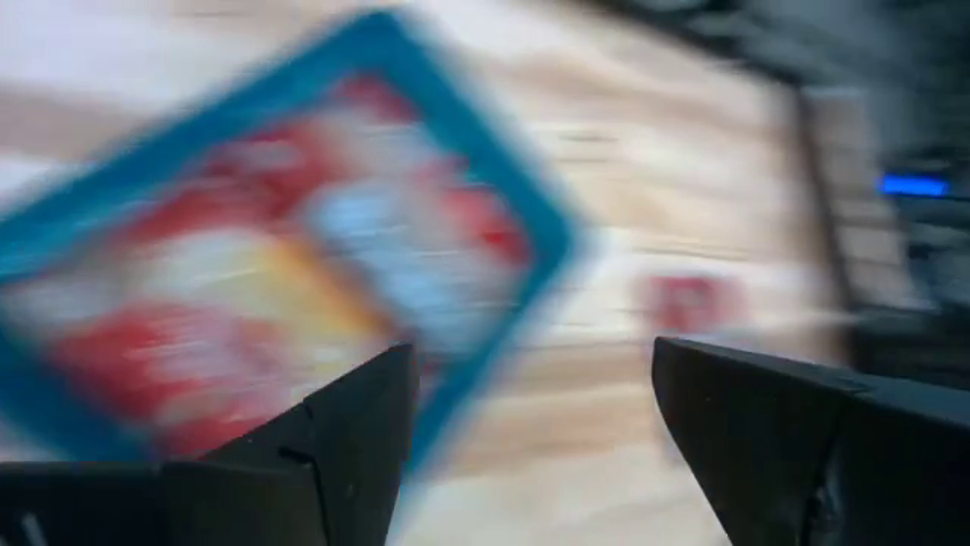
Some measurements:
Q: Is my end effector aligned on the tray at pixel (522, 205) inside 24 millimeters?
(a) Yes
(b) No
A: a
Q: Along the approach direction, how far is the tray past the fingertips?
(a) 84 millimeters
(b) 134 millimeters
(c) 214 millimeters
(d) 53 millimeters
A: c
